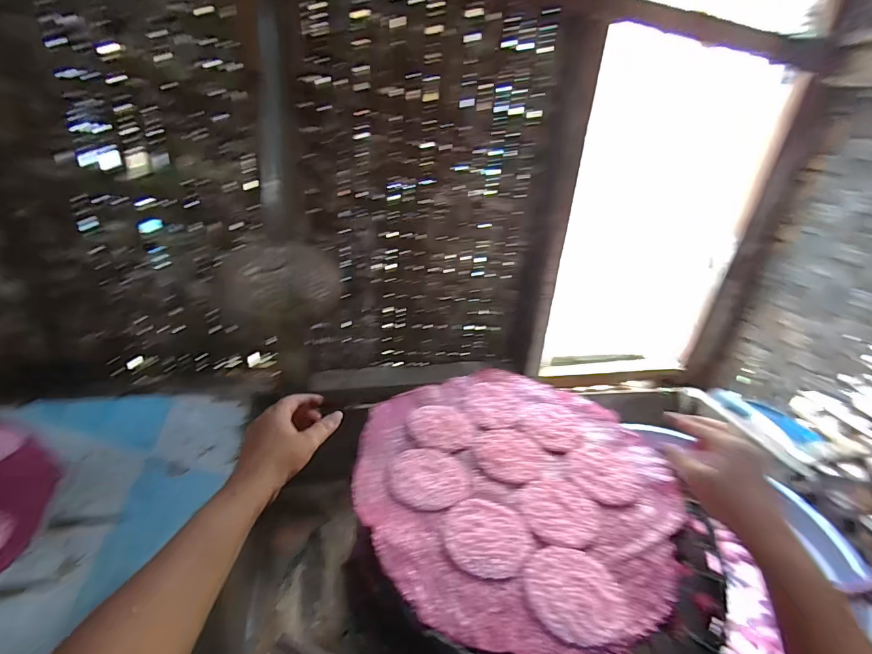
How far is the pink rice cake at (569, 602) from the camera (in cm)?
34.0
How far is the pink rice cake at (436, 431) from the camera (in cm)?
49.9
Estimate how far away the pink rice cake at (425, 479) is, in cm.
43.0
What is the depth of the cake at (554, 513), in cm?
41.5
